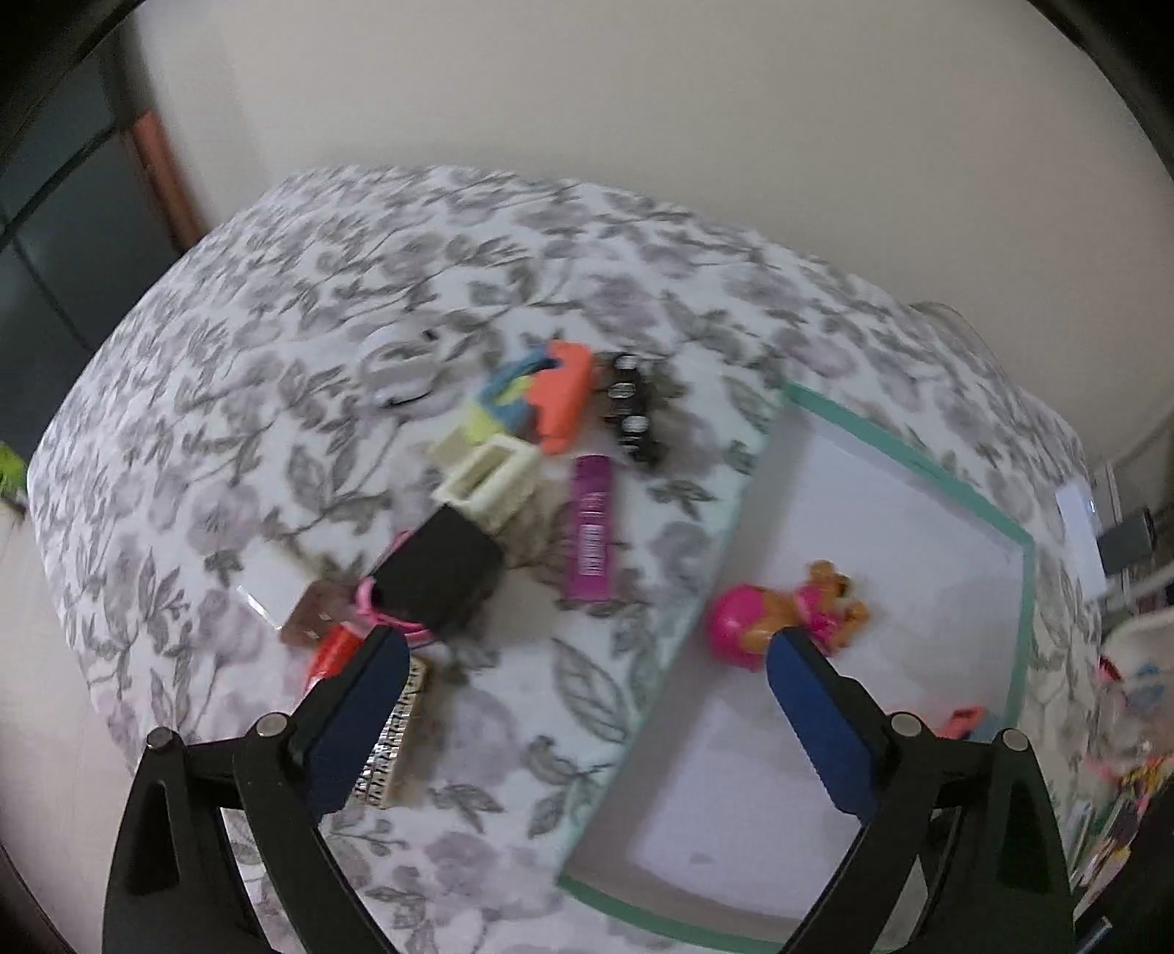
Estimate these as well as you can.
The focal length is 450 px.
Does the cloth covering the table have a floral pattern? Yes, the cloth is printed with flowers and leaves.
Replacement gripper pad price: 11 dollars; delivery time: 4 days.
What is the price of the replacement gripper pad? 11 dollars
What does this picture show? A two-fingered gripper is held over a table with a floral cloth, where small colourful objects lie beside a shallow white tray with a teal rim that holds a small doll-like toy.
